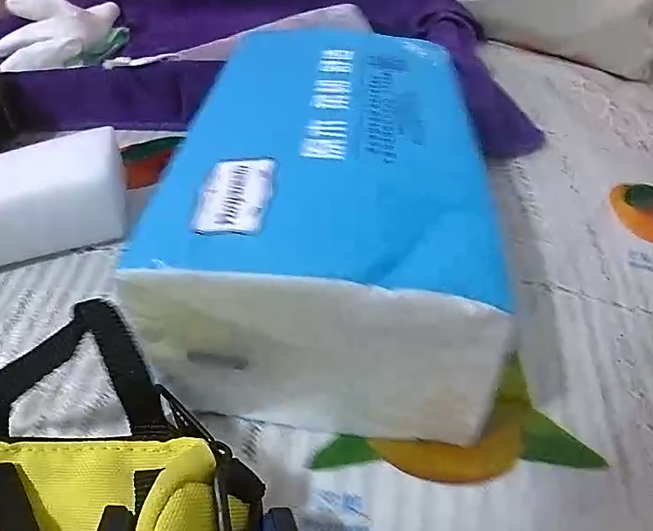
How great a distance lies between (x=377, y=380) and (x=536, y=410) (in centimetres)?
6.0

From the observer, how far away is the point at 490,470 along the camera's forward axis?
0.134 meters

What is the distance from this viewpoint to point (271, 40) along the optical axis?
20.6cm

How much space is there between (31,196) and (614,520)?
8.63 inches

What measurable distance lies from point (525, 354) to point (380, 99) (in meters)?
0.090

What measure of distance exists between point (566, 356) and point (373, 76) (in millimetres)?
109

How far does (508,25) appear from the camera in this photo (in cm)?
38.4

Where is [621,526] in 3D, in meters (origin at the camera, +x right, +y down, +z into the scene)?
(0.087, 0.064, 0.122)

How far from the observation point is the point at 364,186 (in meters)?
0.125

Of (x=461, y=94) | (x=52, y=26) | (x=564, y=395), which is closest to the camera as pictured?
(x=564, y=395)

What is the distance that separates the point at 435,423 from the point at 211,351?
0.197 ft

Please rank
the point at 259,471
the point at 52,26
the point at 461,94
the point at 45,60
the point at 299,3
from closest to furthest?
the point at 259,471
the point at 461,94
the point at 45,60
the point at 52,26
the point at 299,3

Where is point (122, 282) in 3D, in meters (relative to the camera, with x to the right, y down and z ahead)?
(-0.044, 0.003, 0.111)

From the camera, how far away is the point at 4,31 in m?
0.348

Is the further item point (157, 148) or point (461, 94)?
point (157, 148)

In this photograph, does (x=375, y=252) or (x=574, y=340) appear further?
(x=574, y=340)

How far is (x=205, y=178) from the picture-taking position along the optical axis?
0.130 metres

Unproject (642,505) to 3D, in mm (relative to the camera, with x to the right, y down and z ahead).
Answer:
(97, 60, 127)

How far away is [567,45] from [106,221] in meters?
0.378

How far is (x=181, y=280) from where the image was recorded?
10.9 centimetres

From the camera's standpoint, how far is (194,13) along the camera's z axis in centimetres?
41.2

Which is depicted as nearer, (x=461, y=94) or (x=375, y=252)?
(x=375, y=252)

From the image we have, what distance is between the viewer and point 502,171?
244mm
